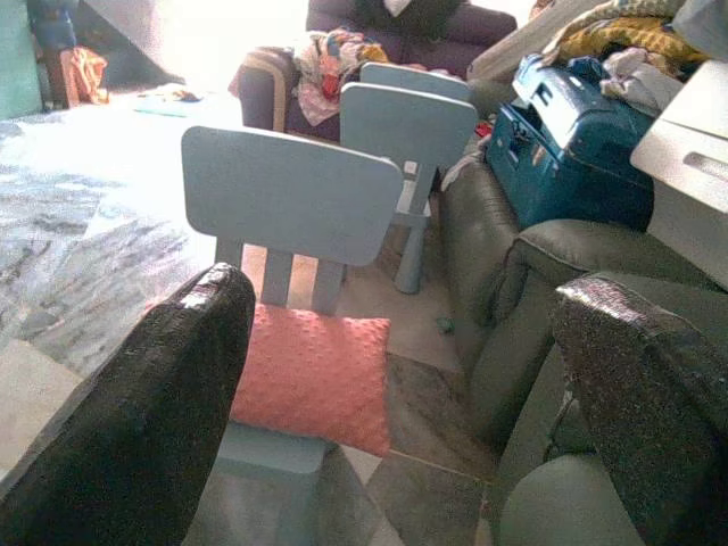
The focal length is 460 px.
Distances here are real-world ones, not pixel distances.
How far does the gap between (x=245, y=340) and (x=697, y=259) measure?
33.71 inches

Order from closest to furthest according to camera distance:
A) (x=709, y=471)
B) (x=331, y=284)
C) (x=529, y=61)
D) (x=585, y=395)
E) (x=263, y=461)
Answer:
(x=709, y=471)
(x=585, y=395)
(x=263, y=461)
(x=331, y=284)
(x=529, y=61)

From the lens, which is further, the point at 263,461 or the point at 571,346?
the point at 263,461

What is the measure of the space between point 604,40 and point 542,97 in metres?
0.19

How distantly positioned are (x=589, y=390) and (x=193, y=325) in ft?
0.24

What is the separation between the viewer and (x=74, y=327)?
1.17 m

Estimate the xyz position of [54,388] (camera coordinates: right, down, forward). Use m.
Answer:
(-0.690, 0.274, 1.007)

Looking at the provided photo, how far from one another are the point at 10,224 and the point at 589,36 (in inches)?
70.05

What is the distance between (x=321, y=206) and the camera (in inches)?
30.06

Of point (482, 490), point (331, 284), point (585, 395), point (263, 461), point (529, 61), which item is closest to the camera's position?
point (585, 395)

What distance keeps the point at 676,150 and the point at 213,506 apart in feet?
3.35

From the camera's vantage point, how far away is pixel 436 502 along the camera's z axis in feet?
3.09

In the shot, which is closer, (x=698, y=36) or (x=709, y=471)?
(x=709, y=471)

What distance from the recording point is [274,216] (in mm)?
775

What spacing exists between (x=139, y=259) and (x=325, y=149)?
0.98m

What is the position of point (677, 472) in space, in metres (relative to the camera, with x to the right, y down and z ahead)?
(0.044, 0.030, 0.066)

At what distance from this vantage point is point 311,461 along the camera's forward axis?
660mm

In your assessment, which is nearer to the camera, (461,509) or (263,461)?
(263,461)

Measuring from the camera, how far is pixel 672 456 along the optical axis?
0.07 meters

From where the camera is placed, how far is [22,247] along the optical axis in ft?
4.58

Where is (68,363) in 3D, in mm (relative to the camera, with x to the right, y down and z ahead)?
(-700, 232, 1071)

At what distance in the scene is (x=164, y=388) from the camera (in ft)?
0.20

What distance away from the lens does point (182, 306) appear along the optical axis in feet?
0.25
